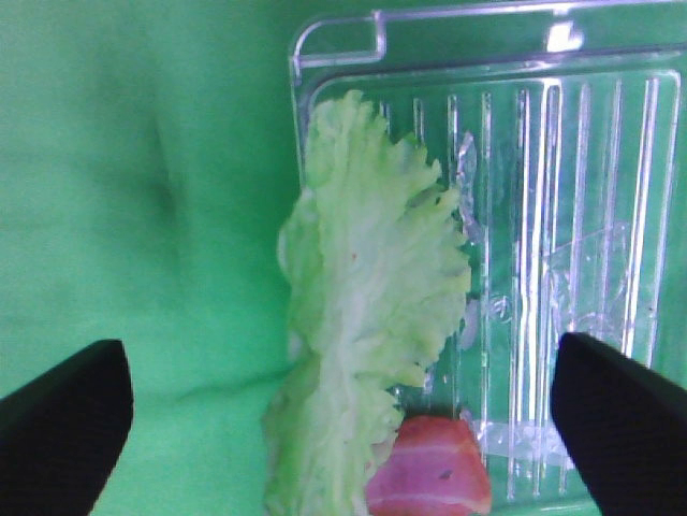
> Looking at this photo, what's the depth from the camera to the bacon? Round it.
20 cm.
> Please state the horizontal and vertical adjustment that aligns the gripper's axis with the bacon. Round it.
Right 4 cm, down 8 cm.
